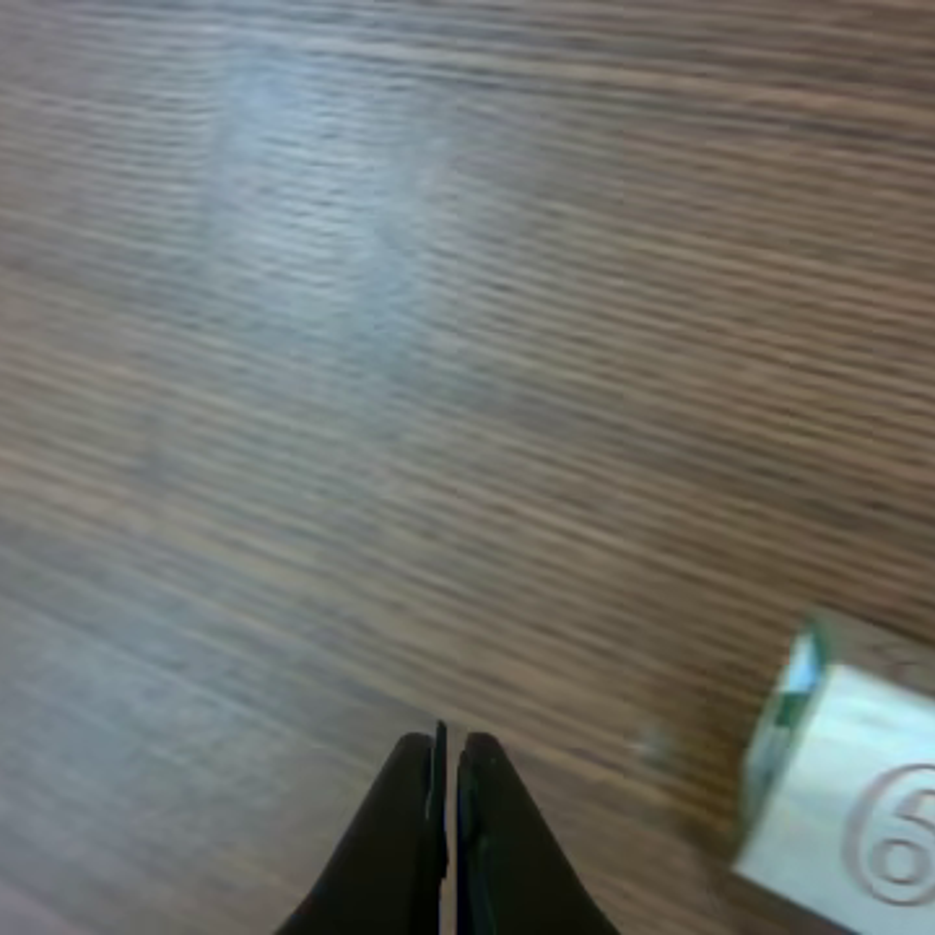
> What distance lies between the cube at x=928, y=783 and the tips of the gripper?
5.4 cm.
